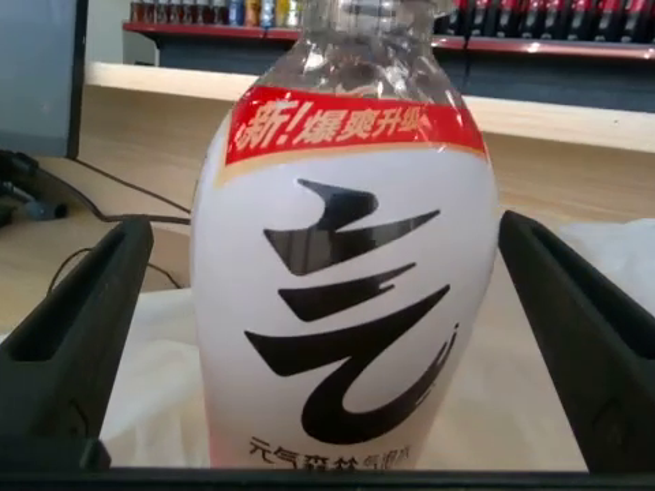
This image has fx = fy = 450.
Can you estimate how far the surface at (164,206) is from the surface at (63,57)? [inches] Approx. 7.3 in
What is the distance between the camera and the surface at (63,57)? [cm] Approx. 33.1 cm
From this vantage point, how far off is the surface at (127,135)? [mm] Approx. 465 mm
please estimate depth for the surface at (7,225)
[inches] Approx. 17.8 in
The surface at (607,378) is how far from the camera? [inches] Approx. 3.3 in
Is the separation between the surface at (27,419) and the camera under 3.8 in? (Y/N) Y
